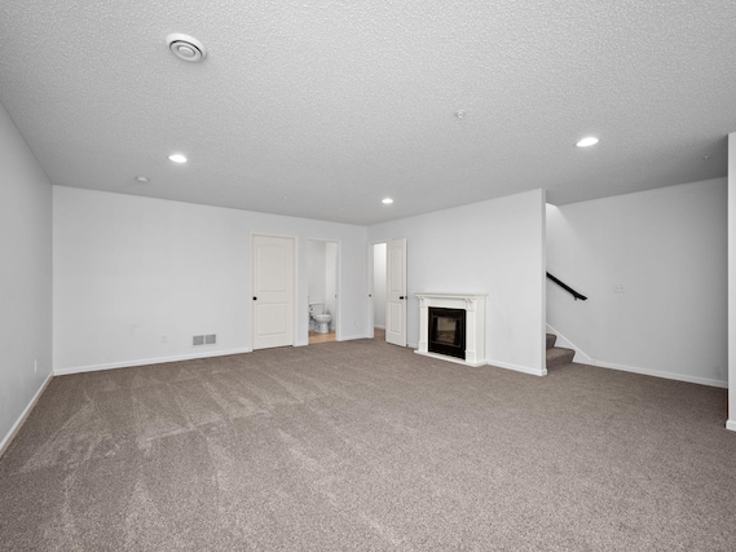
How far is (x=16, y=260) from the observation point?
2.71 m

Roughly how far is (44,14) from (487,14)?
2106mm

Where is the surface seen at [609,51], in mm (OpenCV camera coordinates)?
(1314, -1229, 1924)

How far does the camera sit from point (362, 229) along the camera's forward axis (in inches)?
304

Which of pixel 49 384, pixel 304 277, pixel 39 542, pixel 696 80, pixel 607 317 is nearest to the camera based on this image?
pixel 39 542

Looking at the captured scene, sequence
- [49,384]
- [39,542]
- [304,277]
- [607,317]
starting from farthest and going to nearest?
[304,277], [607,317], [49,384], [39,542]

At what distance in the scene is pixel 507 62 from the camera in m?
2.00

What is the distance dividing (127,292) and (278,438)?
3.76 meters

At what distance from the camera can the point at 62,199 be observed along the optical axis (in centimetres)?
438

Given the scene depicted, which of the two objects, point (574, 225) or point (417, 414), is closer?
point (417, 414)

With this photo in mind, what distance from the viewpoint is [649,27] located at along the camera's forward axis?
5.79 ft

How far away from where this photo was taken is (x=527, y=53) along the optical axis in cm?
192

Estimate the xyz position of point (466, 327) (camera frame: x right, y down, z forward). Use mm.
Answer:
(1514, 809, 5377)

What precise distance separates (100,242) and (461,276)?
5506 millimetres

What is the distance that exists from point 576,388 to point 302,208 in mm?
4682

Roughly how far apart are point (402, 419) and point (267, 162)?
2.91 metres

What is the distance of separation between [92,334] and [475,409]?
5.06 meters

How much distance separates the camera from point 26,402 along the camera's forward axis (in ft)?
9.88

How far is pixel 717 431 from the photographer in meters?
2.99

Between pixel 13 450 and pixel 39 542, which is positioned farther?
pixel 13 450

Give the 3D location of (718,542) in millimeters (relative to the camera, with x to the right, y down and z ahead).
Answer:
(1665, 1272, 1705)

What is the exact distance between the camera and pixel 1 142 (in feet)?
7.71

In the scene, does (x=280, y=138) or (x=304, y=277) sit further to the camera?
(x=304, y=277)
